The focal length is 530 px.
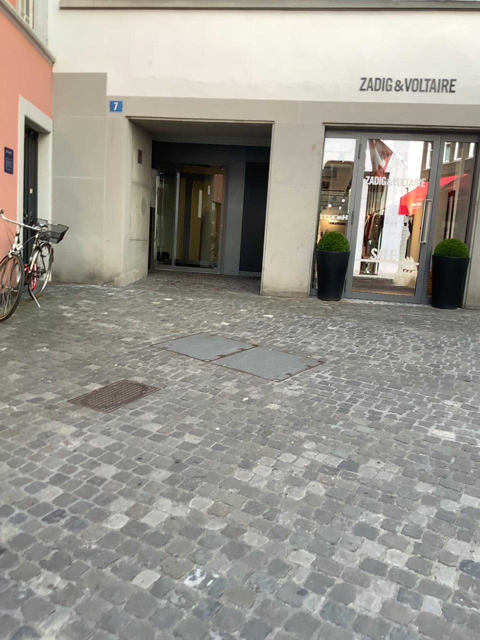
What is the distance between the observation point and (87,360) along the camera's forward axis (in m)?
4.28

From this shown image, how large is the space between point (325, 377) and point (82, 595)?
103 inches

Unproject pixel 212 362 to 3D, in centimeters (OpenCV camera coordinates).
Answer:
(-23, 36, 434)

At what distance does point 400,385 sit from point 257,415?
4.15 ft

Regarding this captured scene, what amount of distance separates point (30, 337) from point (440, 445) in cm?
361

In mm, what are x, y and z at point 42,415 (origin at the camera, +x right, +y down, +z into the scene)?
(-1188, 580, 3189)

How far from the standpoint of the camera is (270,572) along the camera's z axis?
1912 mm

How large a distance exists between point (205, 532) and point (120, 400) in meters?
1.52

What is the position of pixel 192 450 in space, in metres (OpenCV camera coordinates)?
(-0.26, 0.70, 2.81)

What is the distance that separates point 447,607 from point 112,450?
1.72 metres

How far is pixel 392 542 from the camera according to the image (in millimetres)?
2105

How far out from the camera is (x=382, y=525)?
2217 millimetres

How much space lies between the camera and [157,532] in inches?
83.3

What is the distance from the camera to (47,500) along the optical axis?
2.32 meters

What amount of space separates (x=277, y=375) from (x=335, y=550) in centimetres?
208

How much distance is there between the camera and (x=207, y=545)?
205cm

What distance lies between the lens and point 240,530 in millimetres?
2150

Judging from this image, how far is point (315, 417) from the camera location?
10.8ft
